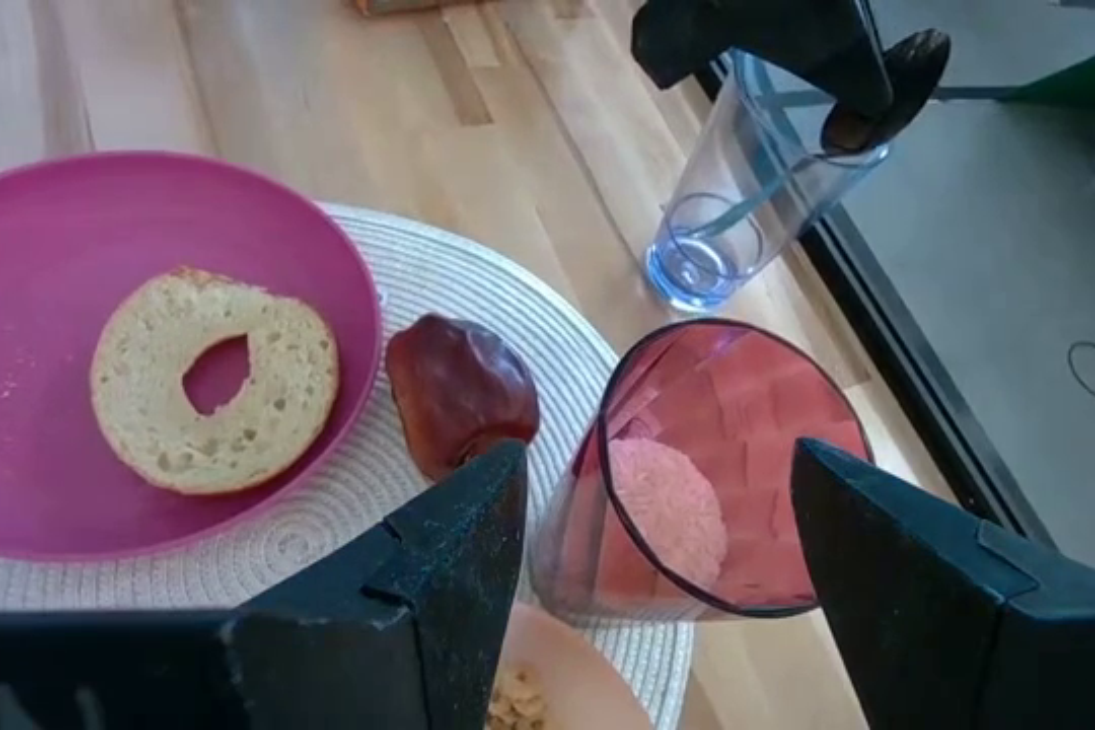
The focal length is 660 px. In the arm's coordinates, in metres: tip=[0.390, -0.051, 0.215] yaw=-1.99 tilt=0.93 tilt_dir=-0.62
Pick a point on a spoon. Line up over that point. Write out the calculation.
Spoon: at (897, 78)
Going straight down, the gripper lands at: (501, 654)
Error right in the picture ≈ 0.113 m
Error up in the picture ≈ 0.189 m
Picture right, in the arm's axes = (cos(yaw), sin(yaw)) = (cos(-1.99), sin(-1.99)) = (-0.407, -0.913)
Picture up, in the arm's axes = (-sin(yaw), cos(yaw)) = (0.913, -0.407)
Move = error right × picture right + error up × picture up = 0.113 × (-0.407, -0.913) + 0.189 × (0.913, -0.407) = (0.127, -0.180) m
Target = tip + move = (0.390, -0.051) + (0.127, -0.180) = (0.517, -0.231) m
Length of the move = √(0.127² + (-0.180)²) = 0.220 m
Lined up to begin with (within 0.02 m)? 0.220 ≥ 0.02, so no
